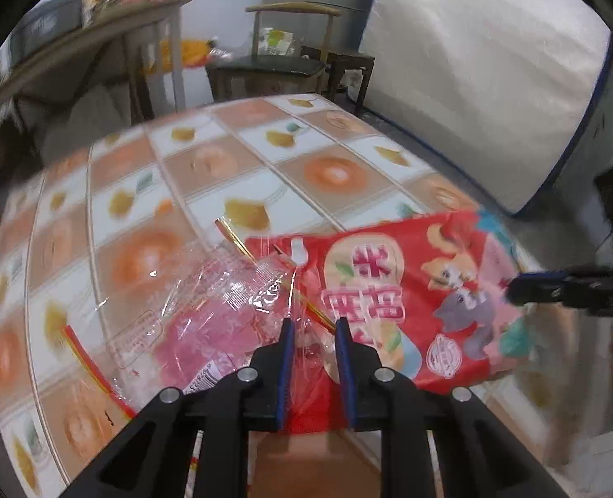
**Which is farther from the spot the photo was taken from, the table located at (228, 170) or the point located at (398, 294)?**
table

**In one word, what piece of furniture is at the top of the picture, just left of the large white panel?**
Chair

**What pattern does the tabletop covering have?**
Checked squares with fruit-like pictures

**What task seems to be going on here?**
Picking up a plastic package

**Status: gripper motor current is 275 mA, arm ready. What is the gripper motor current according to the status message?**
The gripper motor current is 275 mA.

